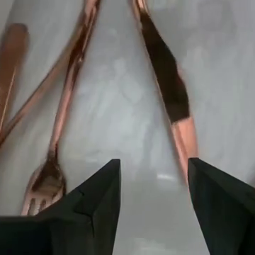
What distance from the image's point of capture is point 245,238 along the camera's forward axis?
2.36 inches

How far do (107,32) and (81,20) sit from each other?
0.76 inches

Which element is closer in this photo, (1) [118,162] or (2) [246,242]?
(2) [246,242]

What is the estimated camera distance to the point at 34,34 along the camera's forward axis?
15.7cm

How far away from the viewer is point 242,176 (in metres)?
0.15

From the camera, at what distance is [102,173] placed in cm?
8.9

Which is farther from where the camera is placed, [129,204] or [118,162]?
[129,204]

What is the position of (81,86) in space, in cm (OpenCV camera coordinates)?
(-3.1, -2.7, 15.3)

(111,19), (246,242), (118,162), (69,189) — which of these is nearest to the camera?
(246,242)

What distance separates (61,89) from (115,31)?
0.190 feet

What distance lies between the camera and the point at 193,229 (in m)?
0.14

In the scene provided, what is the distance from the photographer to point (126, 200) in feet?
0.46

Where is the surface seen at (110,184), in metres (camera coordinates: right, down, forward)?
(-0.006, 0.020, 0.080)

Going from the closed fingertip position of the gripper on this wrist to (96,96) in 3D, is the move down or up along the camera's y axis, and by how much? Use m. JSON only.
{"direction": "up", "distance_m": 0.040}

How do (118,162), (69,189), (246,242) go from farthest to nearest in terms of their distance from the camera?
1. (69,189)
2. (118,162)
3. (246,242)

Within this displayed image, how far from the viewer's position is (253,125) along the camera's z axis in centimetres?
16.3

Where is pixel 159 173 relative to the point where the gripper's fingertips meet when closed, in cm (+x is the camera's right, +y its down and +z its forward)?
(0.8, 1.0, 3.8)

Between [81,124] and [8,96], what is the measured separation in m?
0.05

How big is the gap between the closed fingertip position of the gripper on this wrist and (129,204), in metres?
0.04

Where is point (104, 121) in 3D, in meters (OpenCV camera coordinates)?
(-0.015, -0.004, 0.150)

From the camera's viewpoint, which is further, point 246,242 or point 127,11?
point 127,11

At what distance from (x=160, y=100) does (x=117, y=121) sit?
33mm

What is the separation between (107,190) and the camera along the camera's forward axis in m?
0.08

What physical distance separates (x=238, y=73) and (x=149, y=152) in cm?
9.3

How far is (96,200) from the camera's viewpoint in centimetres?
6.7

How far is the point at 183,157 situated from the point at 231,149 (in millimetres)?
38

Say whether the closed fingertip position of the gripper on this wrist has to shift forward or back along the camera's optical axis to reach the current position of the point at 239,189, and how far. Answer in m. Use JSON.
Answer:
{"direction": "back", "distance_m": 0.035}
